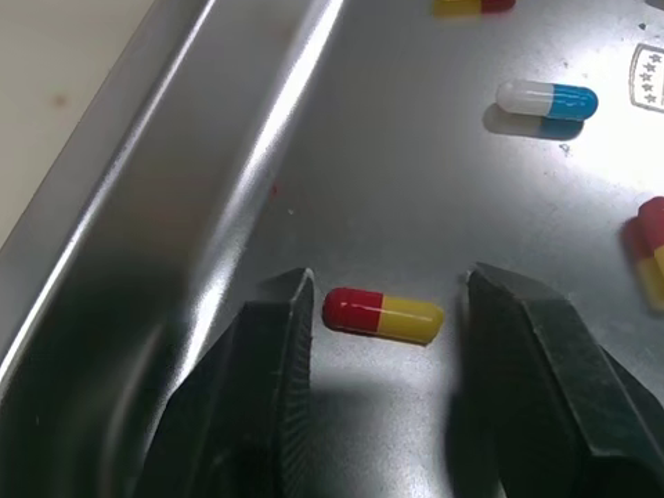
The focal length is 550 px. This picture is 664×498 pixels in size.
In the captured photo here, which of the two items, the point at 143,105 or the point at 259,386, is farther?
the point at 143,105

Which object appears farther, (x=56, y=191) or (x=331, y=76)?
(x=331, y=76)

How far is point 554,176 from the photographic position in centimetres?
11.3

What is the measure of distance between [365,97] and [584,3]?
0.210 ft

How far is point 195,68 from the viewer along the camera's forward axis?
0.343 feet

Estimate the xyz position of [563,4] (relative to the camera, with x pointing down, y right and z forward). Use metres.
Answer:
(-0.062, 0.059, 0.133)

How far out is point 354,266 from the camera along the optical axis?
0.106 meters

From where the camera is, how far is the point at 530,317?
7.5 cm

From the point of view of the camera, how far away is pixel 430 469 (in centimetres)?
9.2

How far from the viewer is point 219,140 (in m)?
0.110

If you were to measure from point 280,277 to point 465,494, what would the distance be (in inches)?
1.89

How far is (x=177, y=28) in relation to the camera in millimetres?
102

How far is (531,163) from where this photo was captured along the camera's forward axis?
0.115 meters

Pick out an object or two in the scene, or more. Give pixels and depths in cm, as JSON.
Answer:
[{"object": "red-yellow capsule", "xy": [383, 314], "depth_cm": 9.9}]

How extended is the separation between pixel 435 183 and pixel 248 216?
3.9cm

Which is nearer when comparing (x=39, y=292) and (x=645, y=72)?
(x=39, y=292)

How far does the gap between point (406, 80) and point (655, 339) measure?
7.5 centimetres

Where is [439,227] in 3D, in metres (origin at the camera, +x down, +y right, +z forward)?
(-0.004, 0.022, 0.109)
